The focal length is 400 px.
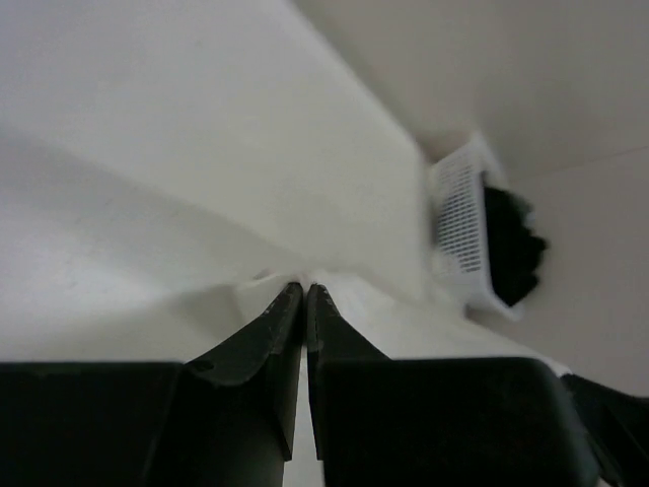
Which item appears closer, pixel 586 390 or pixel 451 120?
pixel 586 390

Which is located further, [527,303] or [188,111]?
[527,303]

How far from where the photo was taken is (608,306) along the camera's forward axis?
75.0cm

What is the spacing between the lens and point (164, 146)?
33.5 cm

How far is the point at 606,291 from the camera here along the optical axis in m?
0.761

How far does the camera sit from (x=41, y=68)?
0.882 feet

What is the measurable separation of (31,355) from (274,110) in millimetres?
336

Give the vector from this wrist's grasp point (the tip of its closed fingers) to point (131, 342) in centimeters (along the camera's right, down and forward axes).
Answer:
(-13.1, 5.2, 13.8)

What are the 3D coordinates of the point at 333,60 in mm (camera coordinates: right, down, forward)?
(24, -276, 576)

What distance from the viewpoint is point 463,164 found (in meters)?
0.783

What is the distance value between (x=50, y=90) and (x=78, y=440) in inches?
12.56

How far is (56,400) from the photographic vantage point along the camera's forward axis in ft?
0.104

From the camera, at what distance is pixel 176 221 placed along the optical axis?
0.333 m

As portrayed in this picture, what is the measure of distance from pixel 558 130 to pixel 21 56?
0.843m

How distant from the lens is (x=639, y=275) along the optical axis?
0.734 m

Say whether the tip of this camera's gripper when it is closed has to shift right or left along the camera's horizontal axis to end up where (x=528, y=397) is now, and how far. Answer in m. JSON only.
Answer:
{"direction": "right", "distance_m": 0.022}

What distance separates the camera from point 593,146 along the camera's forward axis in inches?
31.41

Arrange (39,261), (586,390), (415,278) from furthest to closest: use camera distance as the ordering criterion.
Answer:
(415,278) > (586,390) > (39,261)

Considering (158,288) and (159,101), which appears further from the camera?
(159,101)

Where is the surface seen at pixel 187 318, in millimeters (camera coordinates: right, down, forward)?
(-108, 57, 326)

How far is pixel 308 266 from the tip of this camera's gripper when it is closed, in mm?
309

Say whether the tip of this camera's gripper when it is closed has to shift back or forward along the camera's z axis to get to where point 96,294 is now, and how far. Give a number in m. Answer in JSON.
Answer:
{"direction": "forward", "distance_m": 0.125}

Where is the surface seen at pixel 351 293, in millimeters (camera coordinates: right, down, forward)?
(44, 57, 505)

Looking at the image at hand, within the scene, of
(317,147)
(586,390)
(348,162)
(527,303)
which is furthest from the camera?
(527,303)

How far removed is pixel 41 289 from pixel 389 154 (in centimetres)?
55.0

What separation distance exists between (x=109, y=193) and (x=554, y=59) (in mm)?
661

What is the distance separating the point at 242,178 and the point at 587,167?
812 mm
